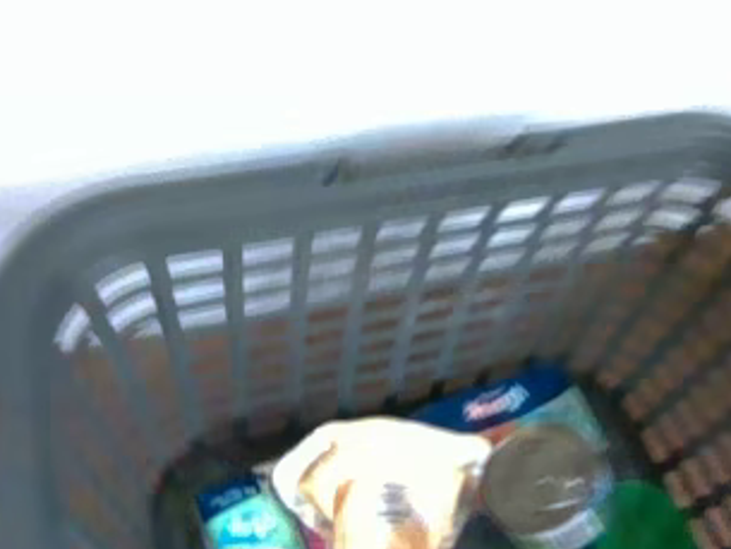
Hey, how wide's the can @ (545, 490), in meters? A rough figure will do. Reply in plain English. A gripper closing on the can @ (545, 490) needs an opening of about 0.08m.
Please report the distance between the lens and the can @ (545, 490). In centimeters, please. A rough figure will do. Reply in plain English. The camera sees the can @ (545, 490) at a depth of 47cm.
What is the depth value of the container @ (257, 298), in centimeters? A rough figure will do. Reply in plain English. The distance from the camera to the container @ (257, 298) is 42cm.
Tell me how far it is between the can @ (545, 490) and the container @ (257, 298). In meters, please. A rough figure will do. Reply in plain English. The straight-line distance between the can @ (545, 490) and the container @ (257, 298) is 0.21m.
